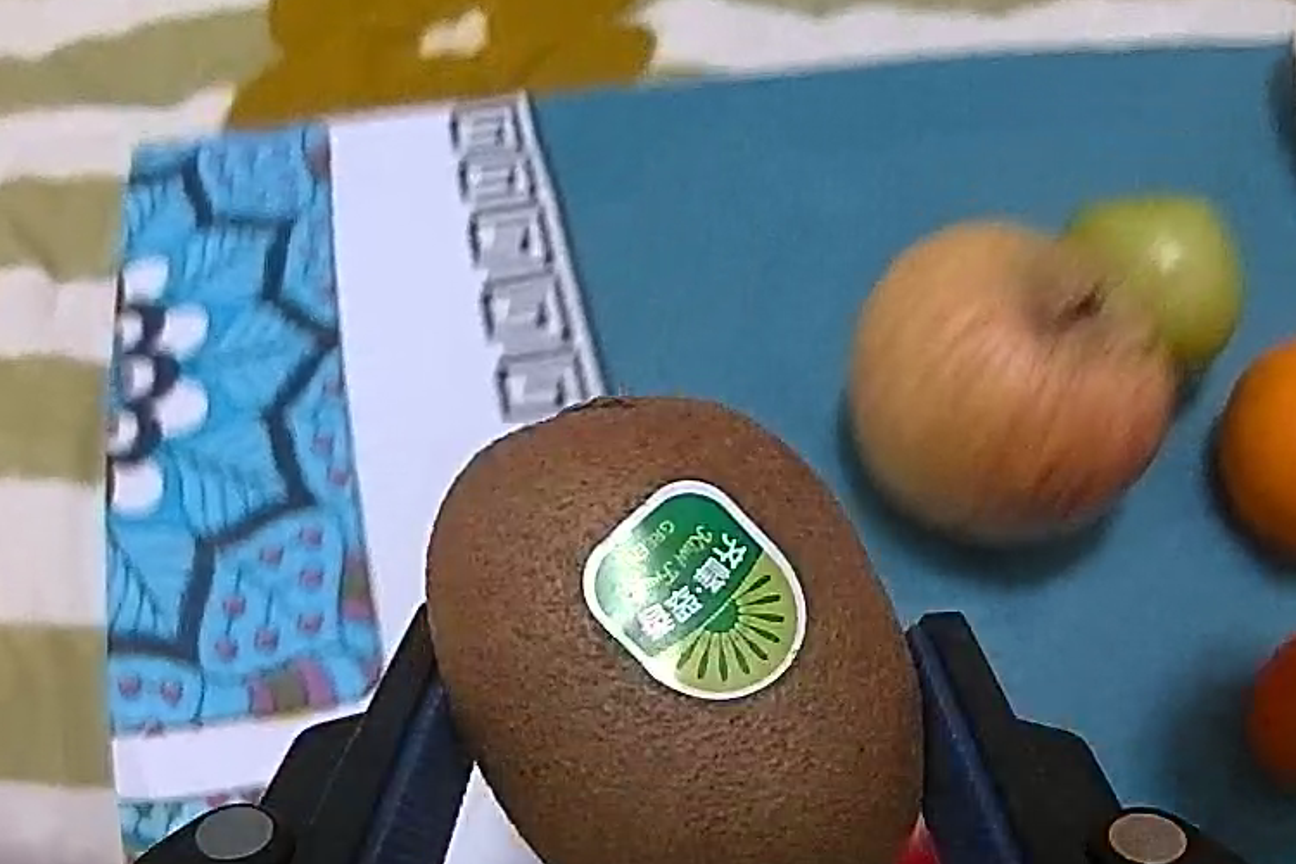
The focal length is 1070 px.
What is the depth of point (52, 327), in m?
0.479
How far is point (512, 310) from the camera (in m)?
0.276
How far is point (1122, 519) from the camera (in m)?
0.255
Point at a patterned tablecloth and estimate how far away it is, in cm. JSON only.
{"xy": [702, 204], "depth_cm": 30.4}
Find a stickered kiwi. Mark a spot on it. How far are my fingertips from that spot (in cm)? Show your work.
Where the fingertips would meet: at (690, 643), depth ≈ 13.1 cm
Stickered kiwi: at (678, 669), depth ≈ 9.3 cm
Forward = object depth − fingertip depth = 9.3 − 13.1 = -3.8 cm
Right of the fingertips ≈ -0.1 cm
Down from the fingertips ≈ -0.7 cm
Total distance = √(forward² + right² + down²) = √((-3.8)² + (-0.1)² + (-0.7)²) = 3.9 cm
